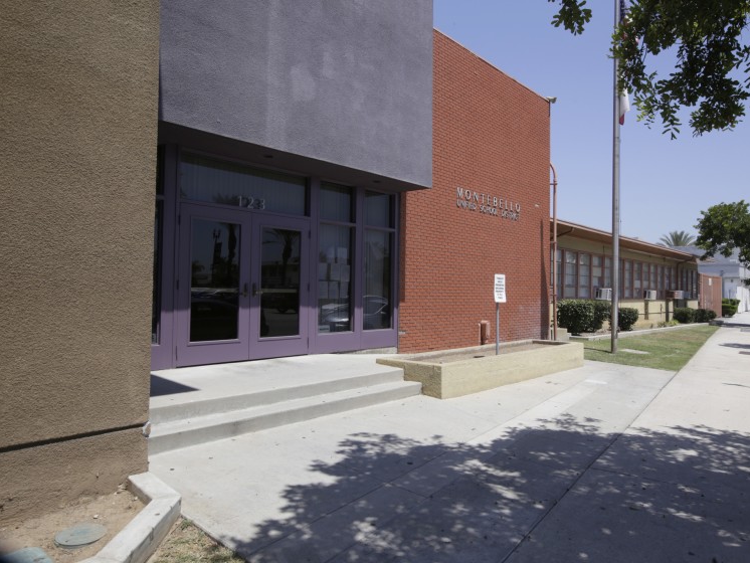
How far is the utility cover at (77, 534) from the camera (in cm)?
343.9
